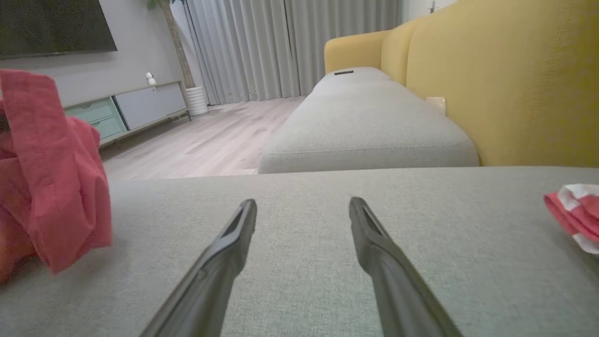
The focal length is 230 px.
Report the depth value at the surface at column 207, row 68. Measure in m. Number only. 3.68
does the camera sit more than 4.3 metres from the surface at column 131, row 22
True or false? false
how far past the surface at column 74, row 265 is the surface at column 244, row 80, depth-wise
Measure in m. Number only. 3.42
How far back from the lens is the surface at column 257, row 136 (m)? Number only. 1.96
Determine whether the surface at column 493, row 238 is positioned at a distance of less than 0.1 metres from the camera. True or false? false
